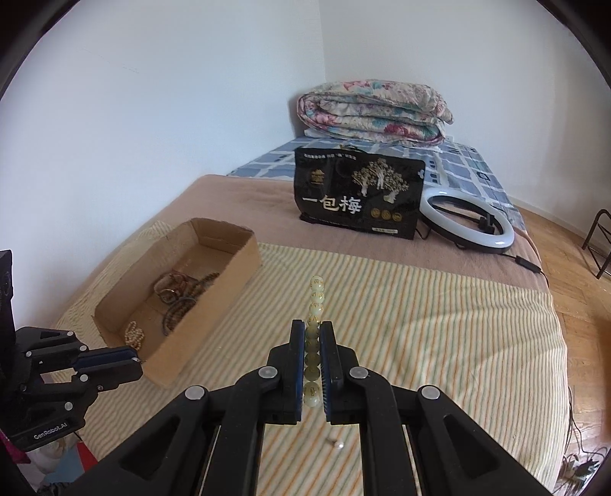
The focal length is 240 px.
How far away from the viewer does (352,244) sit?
1.335ft

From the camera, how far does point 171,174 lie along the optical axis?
58.9 centimetres

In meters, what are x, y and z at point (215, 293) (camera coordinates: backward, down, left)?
(-0.278, 0.035, 0.115)

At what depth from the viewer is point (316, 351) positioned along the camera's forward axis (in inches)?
4.53

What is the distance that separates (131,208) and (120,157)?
0.492 feet

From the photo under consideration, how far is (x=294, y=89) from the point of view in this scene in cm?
97.7

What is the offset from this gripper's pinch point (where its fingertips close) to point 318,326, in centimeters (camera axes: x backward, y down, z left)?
(0.3, -0.3, -0.5)

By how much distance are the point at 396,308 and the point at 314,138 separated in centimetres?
105.9

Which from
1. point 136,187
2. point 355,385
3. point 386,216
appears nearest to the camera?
point 355,385

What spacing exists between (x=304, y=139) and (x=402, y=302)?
1.064 meters

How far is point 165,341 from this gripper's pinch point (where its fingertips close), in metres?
0.178

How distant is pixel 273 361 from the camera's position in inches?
3.46

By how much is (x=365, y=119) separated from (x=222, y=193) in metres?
0.778

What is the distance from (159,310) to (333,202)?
1.158 ft

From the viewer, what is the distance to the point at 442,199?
49.9 cm

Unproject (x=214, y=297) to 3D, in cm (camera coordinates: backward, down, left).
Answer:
(-27.8, 4.0, 11.7)

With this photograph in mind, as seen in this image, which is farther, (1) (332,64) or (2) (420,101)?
(1) (332,64)

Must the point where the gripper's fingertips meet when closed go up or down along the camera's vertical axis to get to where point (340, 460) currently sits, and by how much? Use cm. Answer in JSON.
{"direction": "down", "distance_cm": 15.3}

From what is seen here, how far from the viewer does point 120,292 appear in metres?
0.290

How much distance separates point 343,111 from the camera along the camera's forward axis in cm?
93.8

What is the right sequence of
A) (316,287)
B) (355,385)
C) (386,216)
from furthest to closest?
(386,216) > (316,287) > (355,385)

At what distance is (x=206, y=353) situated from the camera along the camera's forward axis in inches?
10.50

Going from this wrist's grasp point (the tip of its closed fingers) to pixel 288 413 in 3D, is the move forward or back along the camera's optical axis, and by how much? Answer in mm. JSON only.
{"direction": "back", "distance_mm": 66}

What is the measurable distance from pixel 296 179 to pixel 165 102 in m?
0.498

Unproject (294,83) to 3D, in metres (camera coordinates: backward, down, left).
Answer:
(-0.957, -0.953, 0.066)

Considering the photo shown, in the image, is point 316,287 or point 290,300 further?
point 290,300

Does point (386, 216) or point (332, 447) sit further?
point (386, 216)
